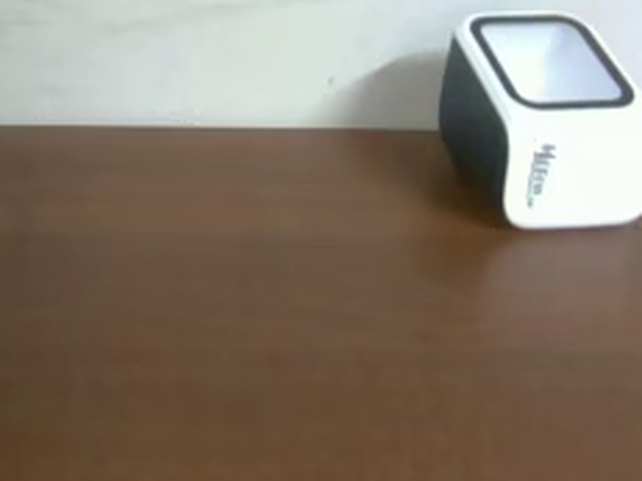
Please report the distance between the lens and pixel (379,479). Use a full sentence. From the lens, pixel (379,479) is about 13.8 inches away.
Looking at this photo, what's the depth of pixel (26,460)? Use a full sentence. In this image, the depth of pixel (26,460) is roughly 13.0 inches.
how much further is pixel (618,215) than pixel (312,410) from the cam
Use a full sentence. The depth offset of pixel (618,215) relative to pixel (312,410) is 6.9 inches.
